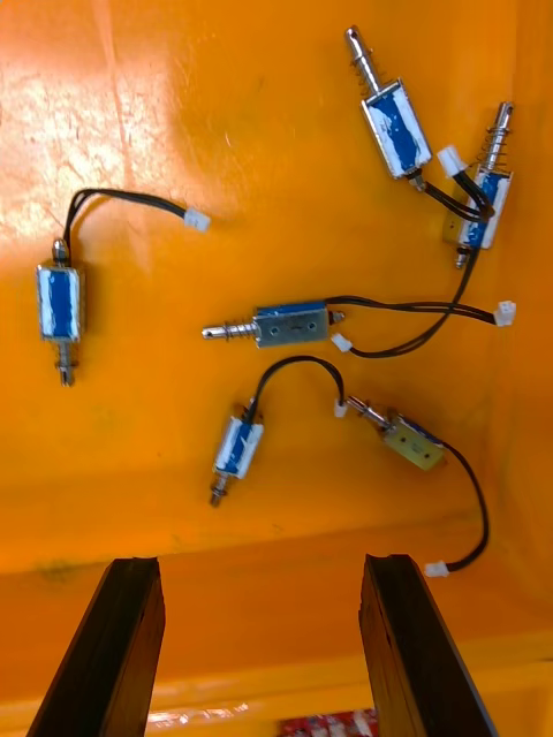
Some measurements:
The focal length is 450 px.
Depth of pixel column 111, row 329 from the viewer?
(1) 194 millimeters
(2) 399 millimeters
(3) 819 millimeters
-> 1
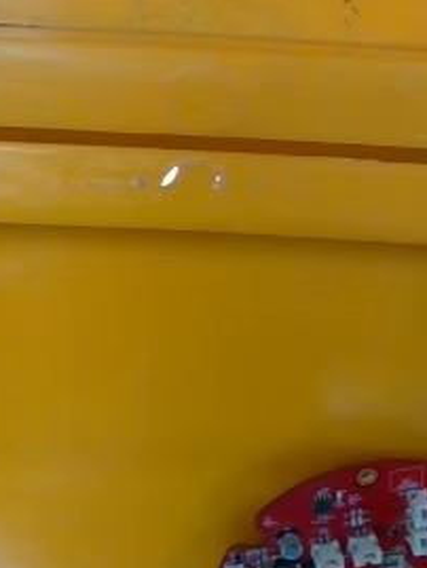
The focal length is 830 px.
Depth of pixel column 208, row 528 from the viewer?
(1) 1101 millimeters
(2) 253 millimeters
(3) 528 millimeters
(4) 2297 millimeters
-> 2
